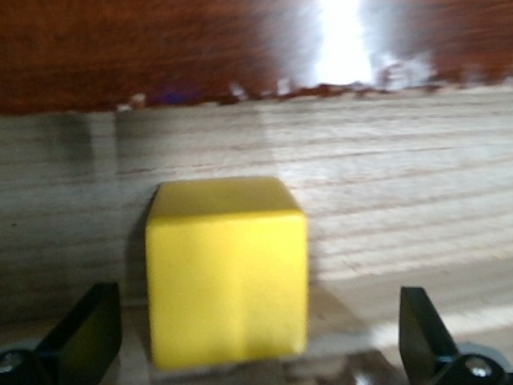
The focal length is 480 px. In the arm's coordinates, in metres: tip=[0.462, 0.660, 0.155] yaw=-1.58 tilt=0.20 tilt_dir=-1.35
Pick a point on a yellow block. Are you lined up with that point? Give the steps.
Yellow block: at (225, 239)
Where the gripper would land: (264, 298)
Gap right in the picture ~ -0.013 m
Gap up in the picture ~ 0.024 m
Picture right, in the arm's axes = (cos(yaw), sin(yaw)) = (cos(-1.58), sin(-1.58)) = (-0.009, -1.000)
Picture up, in the arm's axes = (-sin(yaw), cos(yaw)) = (1.000, -0.009)
Move = gap right * picture right + gap up * picture up = -0.013 * (-0.009, -1.000) + 0.024 * (1.000, -0.009) = (0.024, 0.013) m
Target = tip + move = (0.462, 0.660) + (0.024, 0.013) = (0.486, 0.673) m
Length of the move = sqrt(0.024**2 + 0.013**2) = 0.027 m
Lined up (within 0.02 m)? 0.027 >= 0.02, so no
